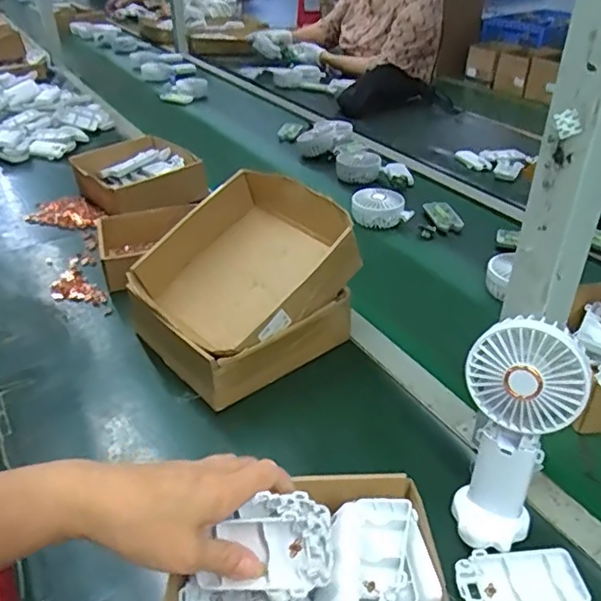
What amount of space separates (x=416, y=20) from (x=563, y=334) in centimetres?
163.7

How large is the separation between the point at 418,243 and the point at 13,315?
624 mm

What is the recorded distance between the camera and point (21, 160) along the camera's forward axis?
127.8 cm

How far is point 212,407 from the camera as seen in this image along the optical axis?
0.622 metres

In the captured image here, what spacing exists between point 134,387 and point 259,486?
0.320 metres

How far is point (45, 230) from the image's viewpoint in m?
0.997

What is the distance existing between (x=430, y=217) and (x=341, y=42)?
1242 mm

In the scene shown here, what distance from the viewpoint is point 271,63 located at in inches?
78.47

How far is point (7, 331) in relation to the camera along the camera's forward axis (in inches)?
29.53

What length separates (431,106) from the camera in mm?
1619

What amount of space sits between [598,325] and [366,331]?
27.5 centimetres

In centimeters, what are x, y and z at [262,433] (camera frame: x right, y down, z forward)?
(-4.0, 13.9, 61.2)

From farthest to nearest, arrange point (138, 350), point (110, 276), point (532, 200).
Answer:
point (110, 276) > point (138, 350) > point (532, 200)

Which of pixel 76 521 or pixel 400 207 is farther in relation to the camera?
pixel 400 207

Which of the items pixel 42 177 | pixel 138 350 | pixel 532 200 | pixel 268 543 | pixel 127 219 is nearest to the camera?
pixel 268 543

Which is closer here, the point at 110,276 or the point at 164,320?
the point at 164,320

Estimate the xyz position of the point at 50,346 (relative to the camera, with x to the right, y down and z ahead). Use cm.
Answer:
(-30.9, 5.7, 72.5)

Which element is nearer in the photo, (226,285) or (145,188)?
(226,285)

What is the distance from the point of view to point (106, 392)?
2.203 feet

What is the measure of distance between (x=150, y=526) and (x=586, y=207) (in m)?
0.358

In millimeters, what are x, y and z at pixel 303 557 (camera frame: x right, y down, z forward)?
(2, 171, 390)

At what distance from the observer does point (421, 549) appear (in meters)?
0.418

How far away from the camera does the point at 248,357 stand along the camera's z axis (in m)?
0.616
